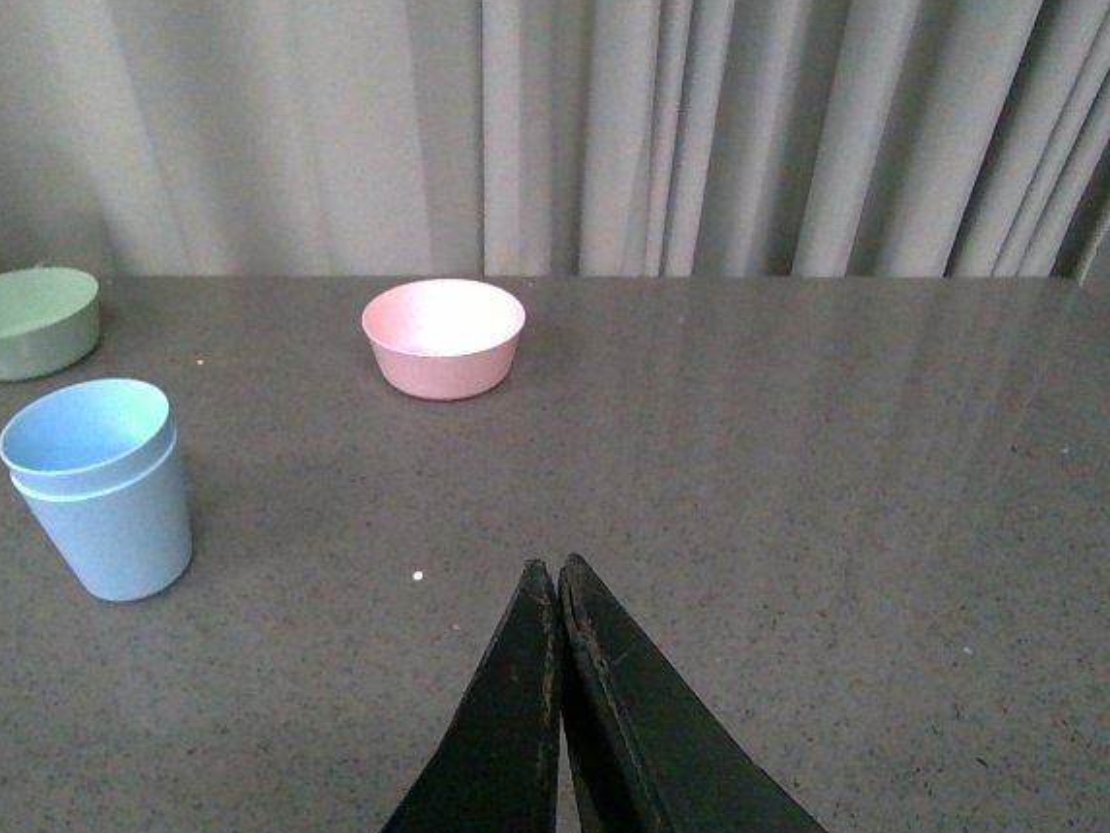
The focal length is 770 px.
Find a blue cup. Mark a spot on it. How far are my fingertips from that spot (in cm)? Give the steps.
Where the fingertips would meet: pixel (551, 577), depth ≈ 10.0 cm
Blue cup: pixel (109, 520), depth ≈ 36.1 cm
Forward = object depth − fingertip depth = 36.1 − 10.0 = 26.1 cm
Right of the fingertips ≈ -18.7 cm
Down from the fingertips ≈ 3.2 cm
Straight-line distance = √(forward² + right² + down²) = √(26.1² + (-18.7)² + 3.2²) = 32.3 cm
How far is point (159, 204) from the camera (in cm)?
71.1
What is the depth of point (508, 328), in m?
0.591
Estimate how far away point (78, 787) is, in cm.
31.5
